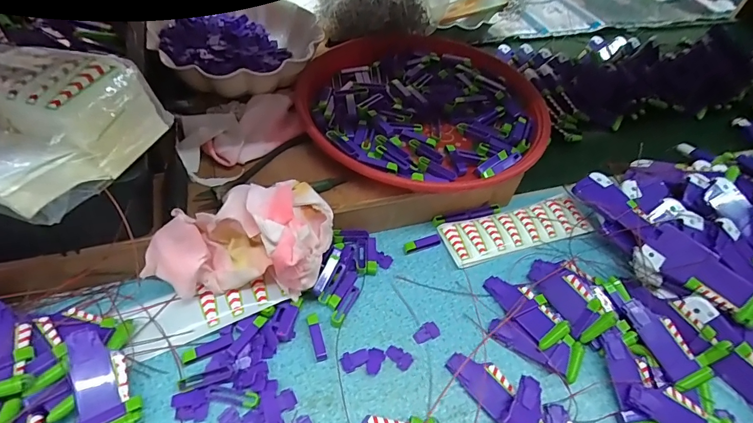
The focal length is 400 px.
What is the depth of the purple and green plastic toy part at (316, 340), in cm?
38.8
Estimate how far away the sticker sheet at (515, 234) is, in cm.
49.2
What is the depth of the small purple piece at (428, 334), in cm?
40.6
